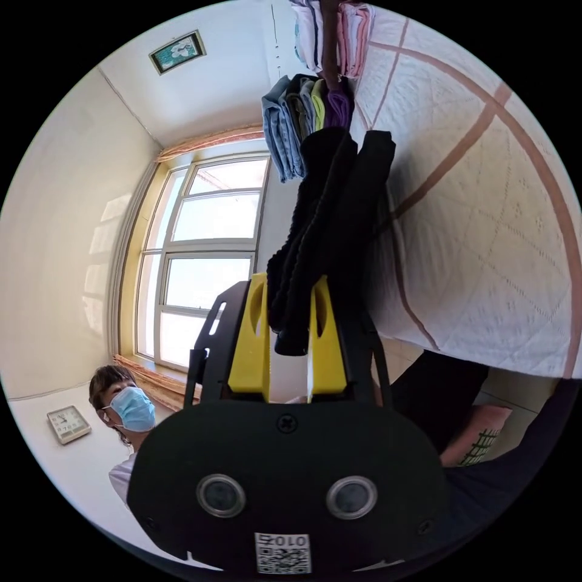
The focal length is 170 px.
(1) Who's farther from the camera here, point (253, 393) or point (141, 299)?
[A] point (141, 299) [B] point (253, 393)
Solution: A
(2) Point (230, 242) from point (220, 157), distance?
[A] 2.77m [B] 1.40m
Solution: B
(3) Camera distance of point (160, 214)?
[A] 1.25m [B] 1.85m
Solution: B
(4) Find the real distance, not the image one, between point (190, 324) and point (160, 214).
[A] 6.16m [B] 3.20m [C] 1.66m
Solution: C
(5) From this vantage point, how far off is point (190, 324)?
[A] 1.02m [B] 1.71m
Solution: B
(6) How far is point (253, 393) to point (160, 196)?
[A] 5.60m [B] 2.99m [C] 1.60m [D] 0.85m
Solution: B
